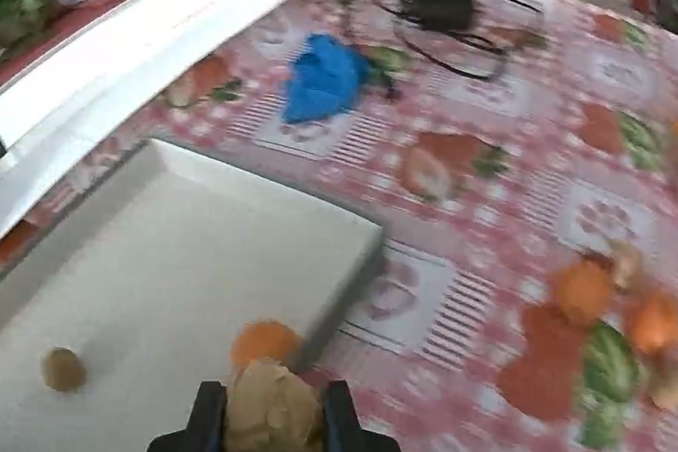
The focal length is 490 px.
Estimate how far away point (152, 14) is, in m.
1.675
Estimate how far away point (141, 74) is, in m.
1.675
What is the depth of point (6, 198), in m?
1.374
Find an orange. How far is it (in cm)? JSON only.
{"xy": [267, 338], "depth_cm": 23.9}
